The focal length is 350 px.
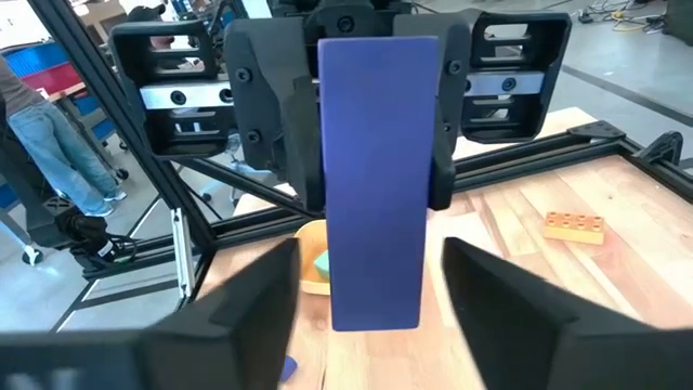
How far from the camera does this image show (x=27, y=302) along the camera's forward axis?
2205mm

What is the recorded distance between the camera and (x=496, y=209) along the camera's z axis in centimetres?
52.4

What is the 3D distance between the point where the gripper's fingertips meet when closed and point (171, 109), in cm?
12.4

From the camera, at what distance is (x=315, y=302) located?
481 millimetres

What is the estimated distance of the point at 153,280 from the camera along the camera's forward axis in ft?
6.699

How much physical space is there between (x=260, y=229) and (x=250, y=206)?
0.347ft

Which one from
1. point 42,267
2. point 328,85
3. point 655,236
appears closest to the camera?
point 328,85

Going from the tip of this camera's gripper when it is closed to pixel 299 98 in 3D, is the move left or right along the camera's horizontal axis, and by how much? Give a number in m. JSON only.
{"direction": "left", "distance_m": 0.025}

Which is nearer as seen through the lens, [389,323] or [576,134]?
[389,323]

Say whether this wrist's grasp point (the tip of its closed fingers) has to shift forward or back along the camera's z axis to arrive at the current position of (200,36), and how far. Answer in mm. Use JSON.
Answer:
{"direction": "forward", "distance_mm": 49}

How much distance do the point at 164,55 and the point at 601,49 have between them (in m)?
3.755

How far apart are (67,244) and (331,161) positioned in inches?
29.39

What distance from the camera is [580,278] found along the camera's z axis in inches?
15.43

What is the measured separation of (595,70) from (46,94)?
4.495 meters

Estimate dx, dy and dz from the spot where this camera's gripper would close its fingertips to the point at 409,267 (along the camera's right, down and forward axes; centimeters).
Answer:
(0.7, 0.2, -1.2)

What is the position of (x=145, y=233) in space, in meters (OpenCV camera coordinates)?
(-1.425, 0.297, 2.492)

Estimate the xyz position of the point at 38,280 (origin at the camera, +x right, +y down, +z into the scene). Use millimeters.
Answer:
(-2117, 610, 2399)

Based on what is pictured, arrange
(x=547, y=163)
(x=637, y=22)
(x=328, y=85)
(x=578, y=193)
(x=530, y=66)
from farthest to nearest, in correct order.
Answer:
(x=637, y=22)
(x=547, y=163)
(x=578, y=193)
(x=530, y=66)
(x=328, y=85)

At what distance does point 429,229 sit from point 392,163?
0.465 m

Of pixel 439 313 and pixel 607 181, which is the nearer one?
pixel 439 313

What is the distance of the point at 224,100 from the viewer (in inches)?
6.46

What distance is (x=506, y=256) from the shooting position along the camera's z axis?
44.9 centimetres

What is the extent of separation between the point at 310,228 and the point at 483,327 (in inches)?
17.76

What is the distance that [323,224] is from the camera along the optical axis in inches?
20.73

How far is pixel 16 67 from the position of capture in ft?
9.420

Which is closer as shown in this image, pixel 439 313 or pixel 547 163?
pixel 439 313

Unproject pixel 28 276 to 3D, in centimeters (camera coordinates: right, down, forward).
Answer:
(-225.2, 60.6, 247.4)
